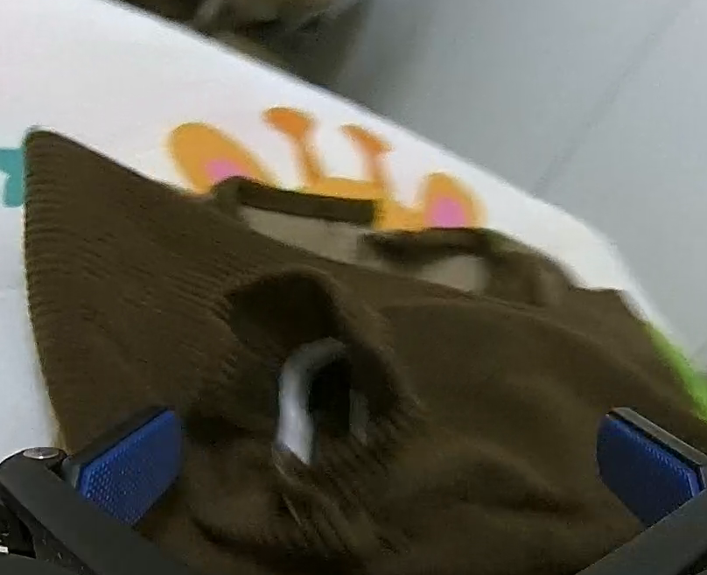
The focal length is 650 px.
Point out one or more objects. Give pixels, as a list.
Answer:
- brown sweater [296, 343]

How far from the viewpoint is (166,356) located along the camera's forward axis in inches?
6.04

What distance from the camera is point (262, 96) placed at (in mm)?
329

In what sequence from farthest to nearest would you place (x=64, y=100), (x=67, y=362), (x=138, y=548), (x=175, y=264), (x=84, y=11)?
(x=84, y=11)
(x=64, y=100)
(x=175, y=264)
(x=67, y=362)
(x=138, y=548)

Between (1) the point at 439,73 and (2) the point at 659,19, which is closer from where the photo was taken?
(2) the point at 659,19

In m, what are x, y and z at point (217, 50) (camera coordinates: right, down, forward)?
(-0.076, -0.129, 0.338)

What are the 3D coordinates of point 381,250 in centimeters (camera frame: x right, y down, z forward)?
(1.2, -1.6, 28.5)

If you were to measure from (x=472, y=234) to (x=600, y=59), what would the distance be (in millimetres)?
704

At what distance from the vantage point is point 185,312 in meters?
0.158

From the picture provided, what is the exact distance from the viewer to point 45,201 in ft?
0.524

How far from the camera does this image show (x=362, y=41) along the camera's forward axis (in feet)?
4.598

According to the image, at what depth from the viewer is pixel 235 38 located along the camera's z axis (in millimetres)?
1320

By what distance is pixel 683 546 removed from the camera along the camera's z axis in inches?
2.70

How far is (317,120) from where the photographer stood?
34.0 centimetres

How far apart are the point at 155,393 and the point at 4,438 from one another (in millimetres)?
51

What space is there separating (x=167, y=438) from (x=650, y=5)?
3.004 feet

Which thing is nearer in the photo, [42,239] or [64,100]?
[42,239]

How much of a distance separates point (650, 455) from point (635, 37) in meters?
0.878
